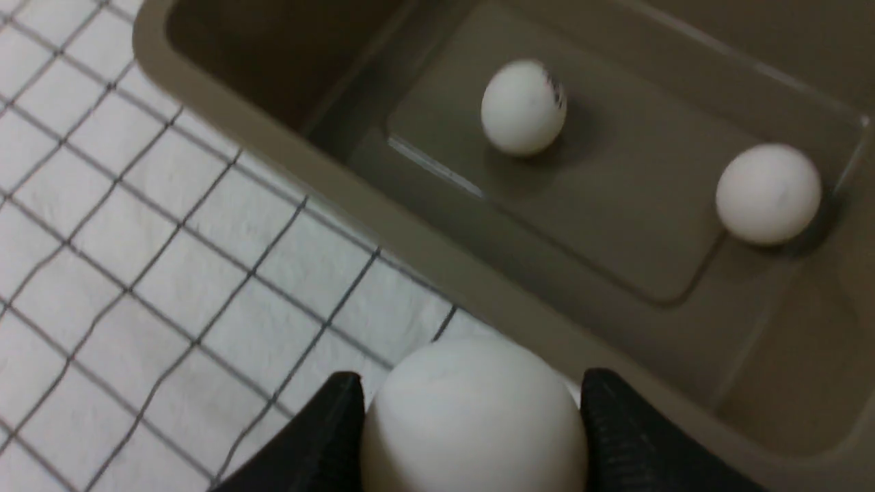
Planning a pinch grasp on the ball located at (523, 106): how wide is it, in cm? Tell me briefly.
Answer: The width across the ball located at (523, 106) works out to 4.1cm.
distance camera the ball located at (523, 106)
Answer in cm. Tell me briefly.
Answer: The z-distance from the camera to the ball located at (523, 106) is 27.7cm.
